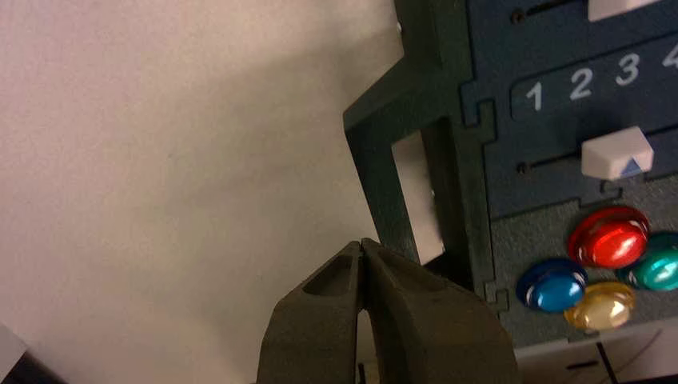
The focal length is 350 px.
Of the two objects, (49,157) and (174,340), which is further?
(174,340)

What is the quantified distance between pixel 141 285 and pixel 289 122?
0.644 feet

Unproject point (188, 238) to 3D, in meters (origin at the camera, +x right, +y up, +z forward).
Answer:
(-0.115, -0.034, 0.266)

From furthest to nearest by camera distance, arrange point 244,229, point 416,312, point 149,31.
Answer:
point 244,229 > point 149,31 > point 416,312

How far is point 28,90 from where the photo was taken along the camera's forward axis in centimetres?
20.4

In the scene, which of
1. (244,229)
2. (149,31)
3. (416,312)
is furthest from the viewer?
(244,229)

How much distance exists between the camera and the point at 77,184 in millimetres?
239

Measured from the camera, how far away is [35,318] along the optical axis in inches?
12.18

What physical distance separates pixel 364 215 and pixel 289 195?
5.7 centimetres

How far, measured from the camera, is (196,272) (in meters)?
0.284

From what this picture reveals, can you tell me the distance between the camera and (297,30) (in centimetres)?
19.1

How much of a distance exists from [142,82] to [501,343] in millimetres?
222

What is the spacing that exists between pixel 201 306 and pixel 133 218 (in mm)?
100

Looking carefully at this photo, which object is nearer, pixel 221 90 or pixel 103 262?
pixel 221 90

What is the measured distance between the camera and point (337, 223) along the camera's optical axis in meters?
0.261

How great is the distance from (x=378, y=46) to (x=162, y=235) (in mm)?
206

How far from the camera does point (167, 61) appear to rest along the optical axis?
0.648 ft

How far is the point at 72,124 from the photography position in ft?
0.708

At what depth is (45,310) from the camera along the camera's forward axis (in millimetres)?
305

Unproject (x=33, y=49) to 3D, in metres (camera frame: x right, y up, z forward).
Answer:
(-0.171, 0.082, 0.193)

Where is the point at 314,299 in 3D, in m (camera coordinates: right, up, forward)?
(-0.006, -0.026, 0.085)

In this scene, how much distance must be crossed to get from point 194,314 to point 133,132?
175 millimetres

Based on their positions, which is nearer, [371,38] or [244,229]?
[371,38]
